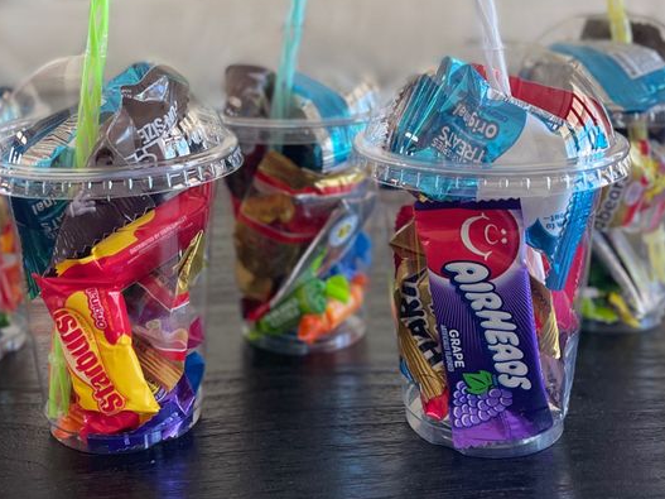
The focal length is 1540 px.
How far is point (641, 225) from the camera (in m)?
0.67
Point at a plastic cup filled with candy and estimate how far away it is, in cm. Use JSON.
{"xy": [492, 244], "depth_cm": 54.4}
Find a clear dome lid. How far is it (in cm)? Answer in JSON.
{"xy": [496, 133], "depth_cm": 55.4}
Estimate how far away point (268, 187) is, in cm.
66.5
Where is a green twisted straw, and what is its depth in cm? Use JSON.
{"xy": [94, 36], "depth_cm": 58.4}
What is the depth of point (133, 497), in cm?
54.0
